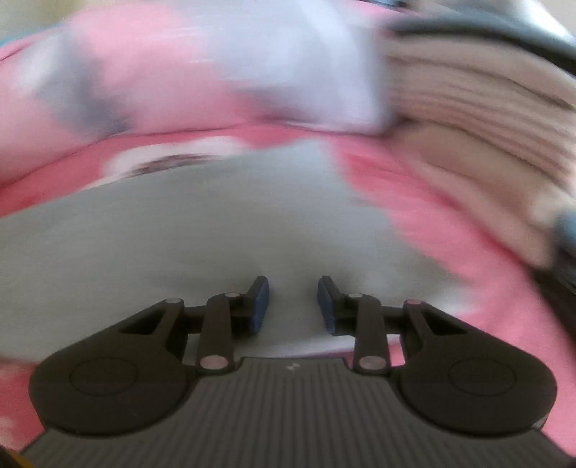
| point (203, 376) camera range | 5.4 centimeters |
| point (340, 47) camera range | 28.2 centimeters |
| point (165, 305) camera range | 8.5 centimeters |
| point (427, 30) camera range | 19.8 centimeters |
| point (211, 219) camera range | 21.6 centimeters |
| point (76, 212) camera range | 21.8 centimeters |
